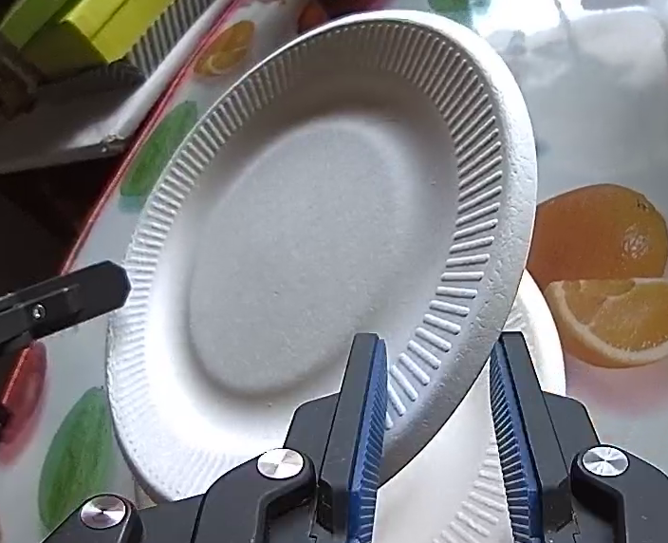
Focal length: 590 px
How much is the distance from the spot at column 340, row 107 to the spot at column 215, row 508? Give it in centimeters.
A string stretched from the spot at column 340, row 107 to the spot at column 215, row 508 would measure 15.3 cm.

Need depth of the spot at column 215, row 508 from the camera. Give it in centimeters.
The range from the camera to the spot at column 215, row 508 is 7.6 cm.

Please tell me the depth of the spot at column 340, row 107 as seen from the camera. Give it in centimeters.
From where the picture was taken, the spot at column 340, row 107 is about 19.8 cm away.

